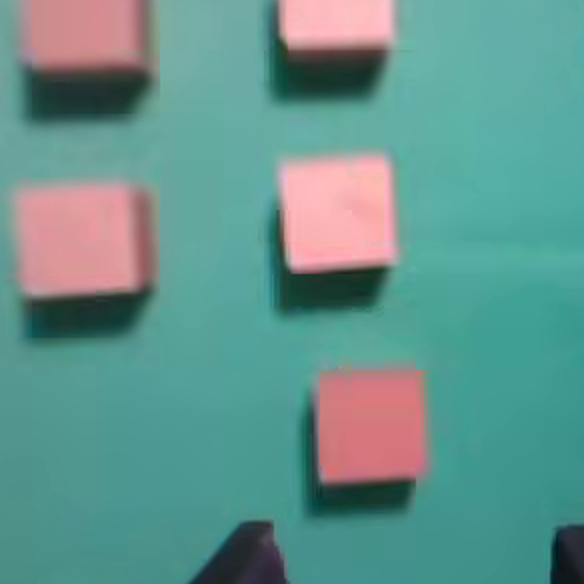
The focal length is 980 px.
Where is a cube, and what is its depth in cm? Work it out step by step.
Position in the image: (373, 439)
Endpoints: (368, 368), (374, 482)
Size in the image = sqrt((374 - 368)^2 + (482 - 368)^2) = 114 px
True size ≈ 3.2 cm
Distance = focal length * true size / size in the image = 980 * 3.2 / 114 = 27.5 cm
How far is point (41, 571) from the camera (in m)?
0.296
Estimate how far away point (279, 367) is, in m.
0.296
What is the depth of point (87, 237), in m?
0.265
